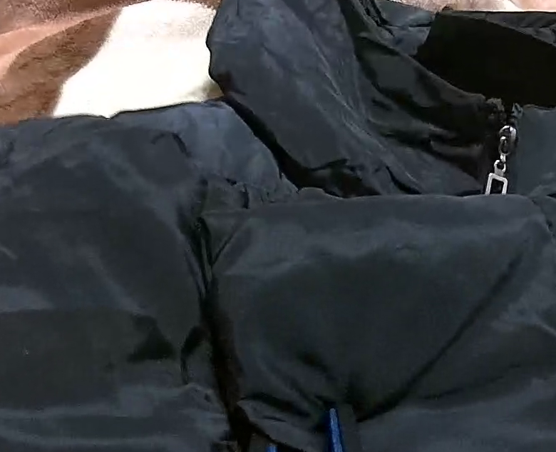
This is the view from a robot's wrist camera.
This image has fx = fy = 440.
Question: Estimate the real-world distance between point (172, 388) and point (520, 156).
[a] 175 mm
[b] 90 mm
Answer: a

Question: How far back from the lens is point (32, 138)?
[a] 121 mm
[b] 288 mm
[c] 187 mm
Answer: a

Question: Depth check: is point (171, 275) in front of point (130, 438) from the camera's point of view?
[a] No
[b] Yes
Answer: a

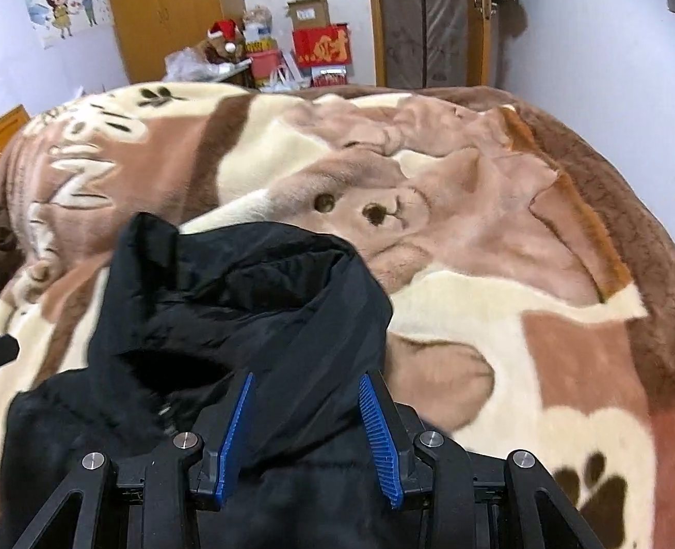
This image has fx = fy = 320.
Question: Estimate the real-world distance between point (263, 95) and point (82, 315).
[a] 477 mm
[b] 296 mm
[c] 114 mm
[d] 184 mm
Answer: a

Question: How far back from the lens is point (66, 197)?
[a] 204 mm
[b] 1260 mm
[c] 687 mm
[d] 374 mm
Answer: d

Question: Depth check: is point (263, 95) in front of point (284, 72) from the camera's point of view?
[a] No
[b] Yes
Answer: b

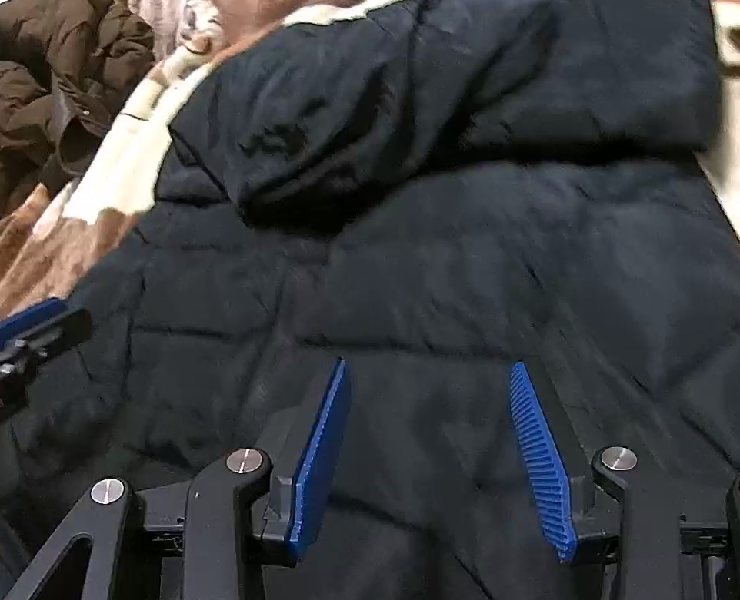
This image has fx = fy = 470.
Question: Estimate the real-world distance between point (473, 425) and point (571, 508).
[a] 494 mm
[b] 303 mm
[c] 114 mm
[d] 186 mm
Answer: c

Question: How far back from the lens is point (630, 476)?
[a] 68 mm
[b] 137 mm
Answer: a

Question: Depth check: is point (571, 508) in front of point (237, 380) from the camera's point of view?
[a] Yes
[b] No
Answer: a

